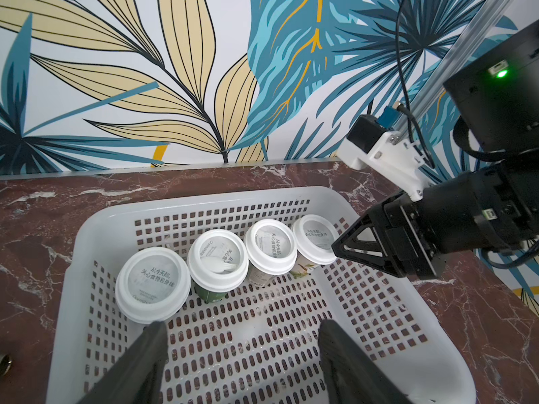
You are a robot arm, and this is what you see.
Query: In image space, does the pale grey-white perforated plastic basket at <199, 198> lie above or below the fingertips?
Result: above
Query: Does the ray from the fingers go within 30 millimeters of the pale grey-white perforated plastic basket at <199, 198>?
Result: no
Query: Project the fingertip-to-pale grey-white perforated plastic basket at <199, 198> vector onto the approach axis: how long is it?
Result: approx. 192 millimeters
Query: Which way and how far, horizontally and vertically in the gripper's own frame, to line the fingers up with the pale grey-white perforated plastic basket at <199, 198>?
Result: left: 53 millimeters; down: 38 millimeters
